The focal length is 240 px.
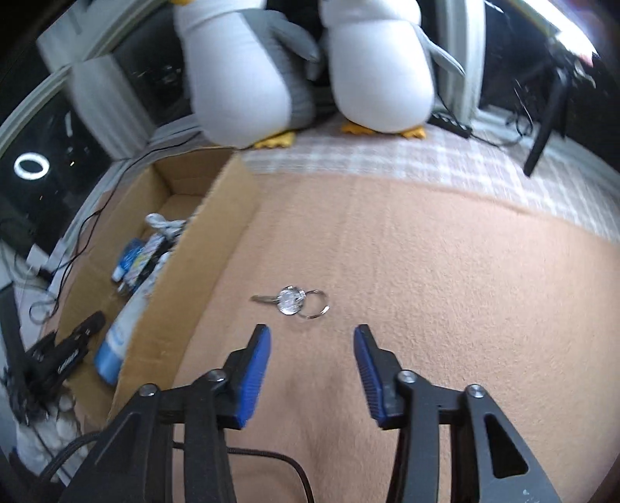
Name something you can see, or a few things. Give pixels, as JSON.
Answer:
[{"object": "ring", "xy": [293, 302]}]

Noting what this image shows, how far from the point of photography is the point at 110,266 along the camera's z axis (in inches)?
8.51

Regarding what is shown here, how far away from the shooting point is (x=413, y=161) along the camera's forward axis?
22.2cm

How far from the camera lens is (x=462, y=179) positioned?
0.20 m

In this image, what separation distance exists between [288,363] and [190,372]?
0.09m

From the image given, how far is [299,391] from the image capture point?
145 mm

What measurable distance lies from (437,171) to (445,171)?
0.01 meters

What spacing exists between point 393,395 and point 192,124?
1.826ft

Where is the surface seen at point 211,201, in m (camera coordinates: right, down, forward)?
(-0.073, -0.050, 0.160)

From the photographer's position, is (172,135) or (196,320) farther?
(172,135)

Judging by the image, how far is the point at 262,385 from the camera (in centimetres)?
15.1

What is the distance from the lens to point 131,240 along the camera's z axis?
9.30 inches

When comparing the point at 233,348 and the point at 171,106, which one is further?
the point at 171,106

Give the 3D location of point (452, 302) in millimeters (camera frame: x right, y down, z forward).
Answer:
(100, 25, 148)

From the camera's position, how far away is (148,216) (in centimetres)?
23.2

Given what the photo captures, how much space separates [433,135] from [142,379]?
1.266 ft

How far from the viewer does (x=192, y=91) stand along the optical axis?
0.23 metres

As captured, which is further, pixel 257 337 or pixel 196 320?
pixel 196 320
